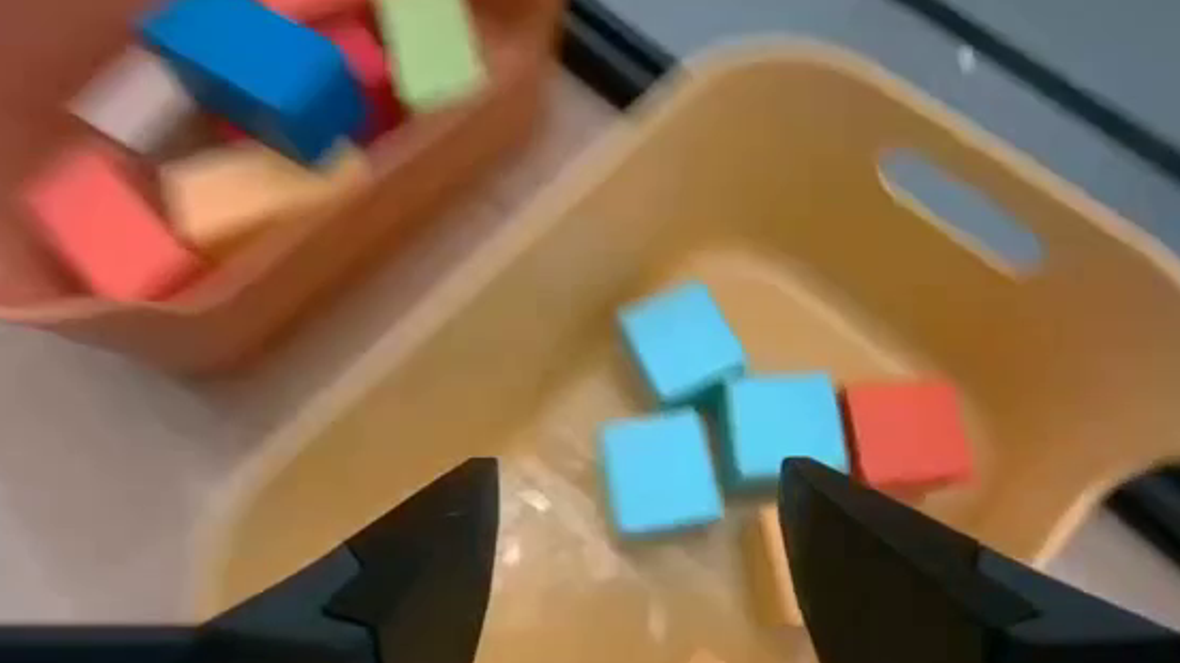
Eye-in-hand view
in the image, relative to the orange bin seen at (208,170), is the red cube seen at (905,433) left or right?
Right.
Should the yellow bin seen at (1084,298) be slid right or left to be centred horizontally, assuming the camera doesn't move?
Left.
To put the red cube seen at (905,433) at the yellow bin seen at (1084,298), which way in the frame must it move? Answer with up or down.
Up.
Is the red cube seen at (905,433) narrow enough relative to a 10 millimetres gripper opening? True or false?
False.
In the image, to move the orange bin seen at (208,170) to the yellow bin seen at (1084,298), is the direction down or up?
Down.
